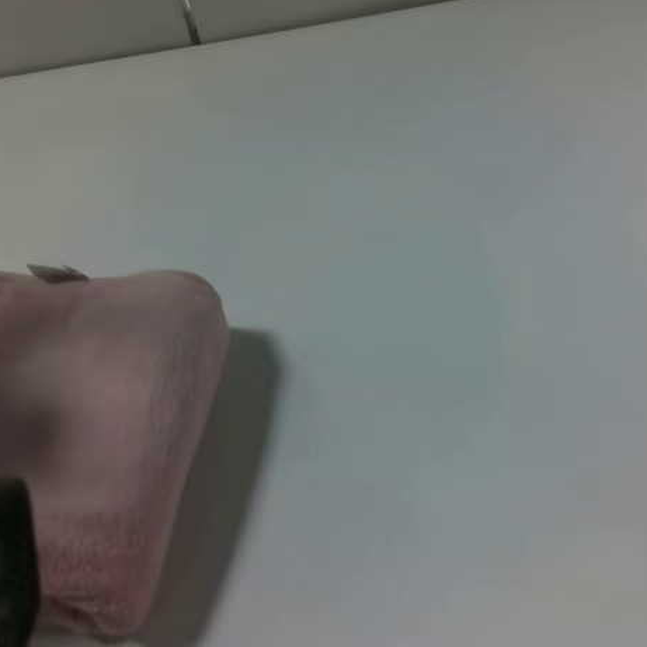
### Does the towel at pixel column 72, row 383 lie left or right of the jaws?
Left

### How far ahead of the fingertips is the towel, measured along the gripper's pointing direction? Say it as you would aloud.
Twenty-five centimetres

